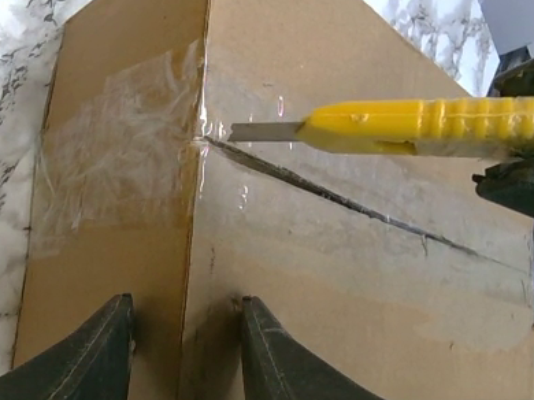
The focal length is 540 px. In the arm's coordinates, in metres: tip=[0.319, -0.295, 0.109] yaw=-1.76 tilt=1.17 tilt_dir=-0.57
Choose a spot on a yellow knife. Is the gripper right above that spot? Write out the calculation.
Yellow knife: pixel (451, 122)
Where the gripper would land: (184, 308)
Error right in the picture ≈ 0.006 m
Error up in the picture ≈ 0.034 m
Picture right, in the arm's axes = (cos(yaw), sin(yaw)) = (cos(-1.76), sin(-1.76)) = (-0.188, -0.982)
Picture up, in the arm's axes = (-sin(yaw), cos(yaw)) = (0.982, -0.188)
Move = error right × picture right + error up × picture up = 0.006 × (-0.188, -0.982) + 0.034 × (0.982, -0.188) = (0.032, -0.012) m
New position = tip + move = (0.319, -0.295) + (0.032, -0.012) = (0.351, -0.307) m
Length of the move = √(0.032² + (-0.012)²) = 0.034 m
Lined up (within 0.02 m)? 0.034 ≥ 0.02, so no
